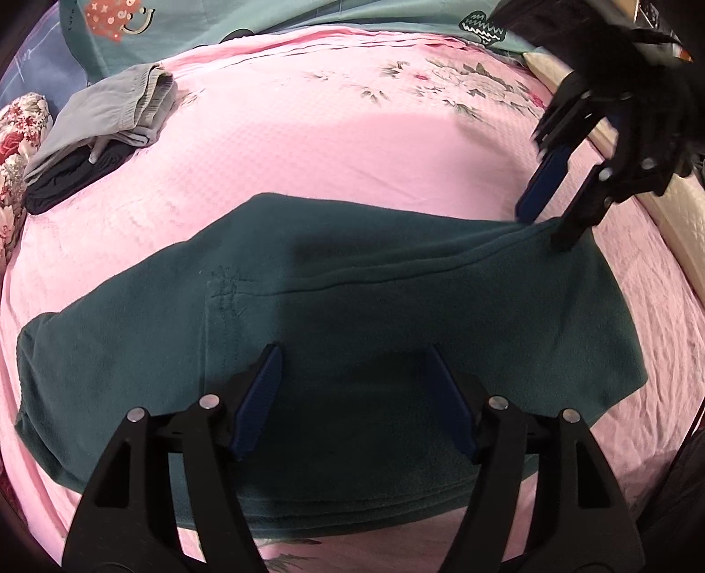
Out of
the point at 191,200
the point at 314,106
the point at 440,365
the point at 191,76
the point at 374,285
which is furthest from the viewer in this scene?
the point at 191,76

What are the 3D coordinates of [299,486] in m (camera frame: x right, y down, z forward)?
(-0.022, 0.086, 0.088)

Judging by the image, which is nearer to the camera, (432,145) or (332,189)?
(332,189)

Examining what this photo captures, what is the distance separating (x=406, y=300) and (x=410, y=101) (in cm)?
23.9

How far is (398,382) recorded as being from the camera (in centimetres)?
10.7

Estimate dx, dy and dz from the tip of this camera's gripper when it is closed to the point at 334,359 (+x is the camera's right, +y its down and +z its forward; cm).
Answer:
(-0.7, -0.3, -2.2)

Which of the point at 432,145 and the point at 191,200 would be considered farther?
the point at 432,145

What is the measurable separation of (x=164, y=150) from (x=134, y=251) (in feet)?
0.406

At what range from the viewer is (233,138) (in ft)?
0.673

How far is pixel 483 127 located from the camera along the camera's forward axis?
9.07 inches

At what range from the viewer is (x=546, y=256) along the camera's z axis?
13.2 centimetres

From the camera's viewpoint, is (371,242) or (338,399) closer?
(338,399)

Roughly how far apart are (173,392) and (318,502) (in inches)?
3.23

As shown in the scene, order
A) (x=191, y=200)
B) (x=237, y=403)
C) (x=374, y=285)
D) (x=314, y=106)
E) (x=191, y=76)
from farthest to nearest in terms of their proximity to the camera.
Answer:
(x=191, y=76)
(x=314, y=106)
(x=191, y=200)
(x=374, y=285)
(x=237, y=403)

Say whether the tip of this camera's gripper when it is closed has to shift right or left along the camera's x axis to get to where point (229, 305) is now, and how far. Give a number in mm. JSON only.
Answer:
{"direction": "left", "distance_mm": 56}

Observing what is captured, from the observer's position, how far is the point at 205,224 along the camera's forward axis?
6.42 inches

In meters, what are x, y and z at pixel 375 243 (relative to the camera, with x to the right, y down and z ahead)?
(0.012, -0.019, 0.133)

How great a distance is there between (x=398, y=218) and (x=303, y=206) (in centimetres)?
5.2

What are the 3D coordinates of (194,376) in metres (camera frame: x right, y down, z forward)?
(-0.072, 0.043, 0.103)

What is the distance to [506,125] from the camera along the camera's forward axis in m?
0.241

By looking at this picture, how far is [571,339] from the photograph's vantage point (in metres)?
0.119

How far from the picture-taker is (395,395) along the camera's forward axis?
10.5 cm

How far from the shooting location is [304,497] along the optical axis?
0.086 meters

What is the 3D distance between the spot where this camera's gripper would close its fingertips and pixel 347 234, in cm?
5.8

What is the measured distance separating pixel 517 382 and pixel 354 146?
0.650 ft

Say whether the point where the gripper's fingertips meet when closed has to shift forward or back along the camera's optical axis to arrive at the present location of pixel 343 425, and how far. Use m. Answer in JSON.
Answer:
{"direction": "back", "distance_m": 0.030}

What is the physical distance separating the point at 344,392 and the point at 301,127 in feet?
0.703
